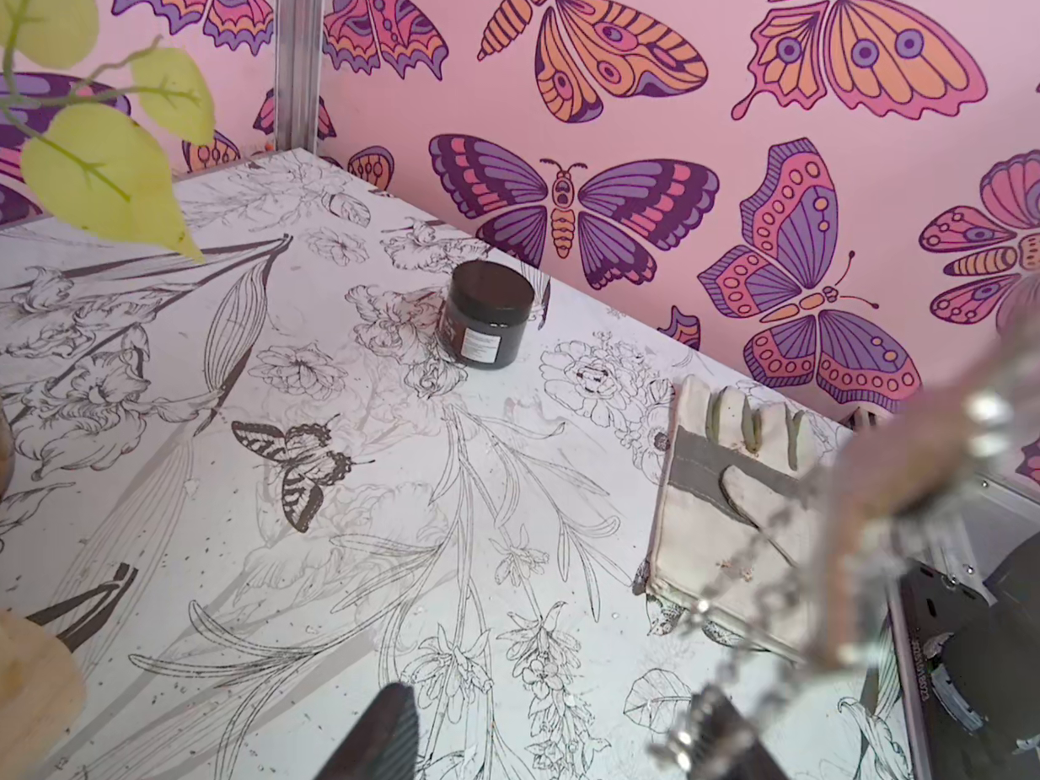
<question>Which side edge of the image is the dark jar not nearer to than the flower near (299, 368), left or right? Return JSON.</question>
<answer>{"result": "left"}</answer>
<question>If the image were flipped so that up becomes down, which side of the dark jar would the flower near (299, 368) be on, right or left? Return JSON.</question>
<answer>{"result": "left"}</answer>
